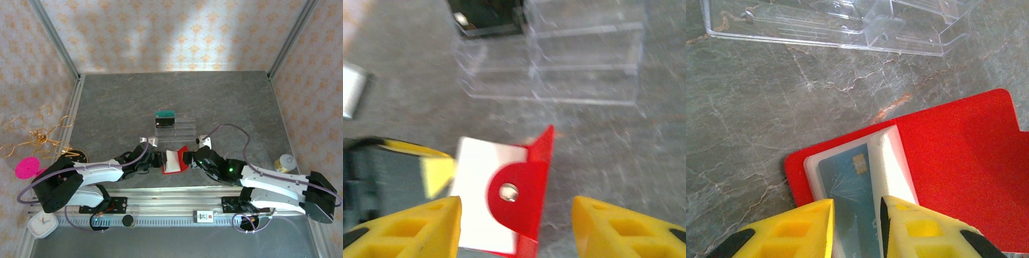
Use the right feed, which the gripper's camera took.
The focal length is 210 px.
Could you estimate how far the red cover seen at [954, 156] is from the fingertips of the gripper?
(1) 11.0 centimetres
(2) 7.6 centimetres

(2) 7.6 centimetres

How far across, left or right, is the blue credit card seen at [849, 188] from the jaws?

0.4 centimetres to the left

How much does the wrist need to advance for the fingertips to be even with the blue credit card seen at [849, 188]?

1.6 centimetres

